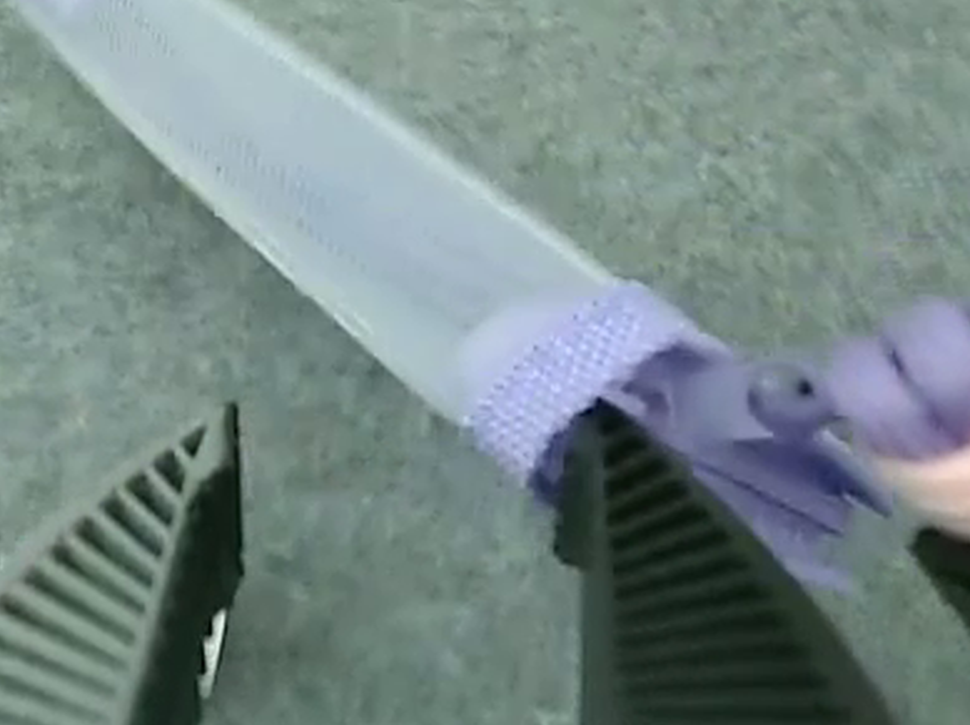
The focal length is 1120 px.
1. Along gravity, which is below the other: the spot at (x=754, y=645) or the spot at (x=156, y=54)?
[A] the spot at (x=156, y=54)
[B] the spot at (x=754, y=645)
A
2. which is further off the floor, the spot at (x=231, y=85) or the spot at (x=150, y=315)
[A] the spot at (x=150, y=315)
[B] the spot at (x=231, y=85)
B
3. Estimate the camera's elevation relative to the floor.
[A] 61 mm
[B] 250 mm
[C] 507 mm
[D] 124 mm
B
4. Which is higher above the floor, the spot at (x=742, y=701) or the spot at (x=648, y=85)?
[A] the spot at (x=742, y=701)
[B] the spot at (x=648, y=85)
A
